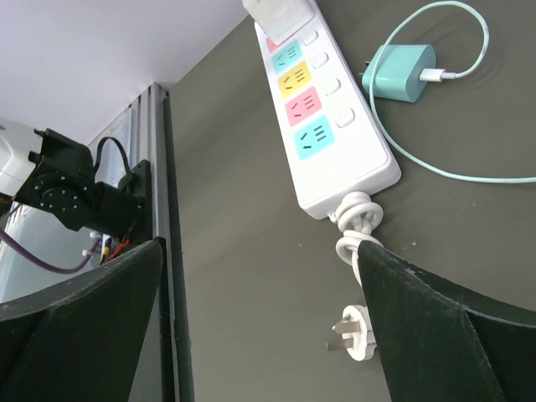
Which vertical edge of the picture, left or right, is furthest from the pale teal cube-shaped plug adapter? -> left
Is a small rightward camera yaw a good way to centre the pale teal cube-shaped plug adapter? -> yes
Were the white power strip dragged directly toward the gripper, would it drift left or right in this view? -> left
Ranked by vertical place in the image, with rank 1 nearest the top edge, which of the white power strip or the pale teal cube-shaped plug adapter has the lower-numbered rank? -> the pale teal cube-shaped plug adapter
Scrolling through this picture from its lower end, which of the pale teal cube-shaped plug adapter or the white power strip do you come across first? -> the white power strip
